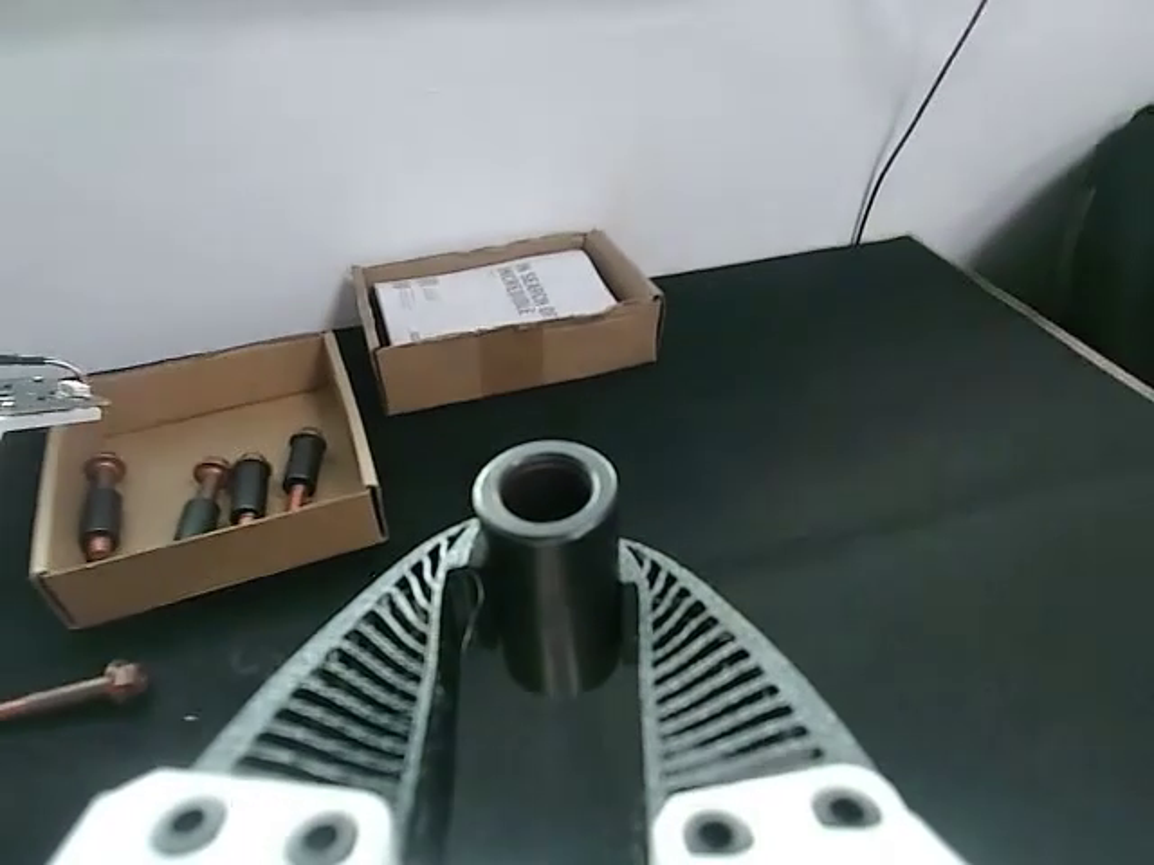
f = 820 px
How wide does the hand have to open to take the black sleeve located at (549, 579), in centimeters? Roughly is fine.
2 cm

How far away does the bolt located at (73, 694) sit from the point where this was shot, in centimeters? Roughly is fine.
36 cm

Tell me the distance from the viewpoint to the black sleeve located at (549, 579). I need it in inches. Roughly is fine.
4 in

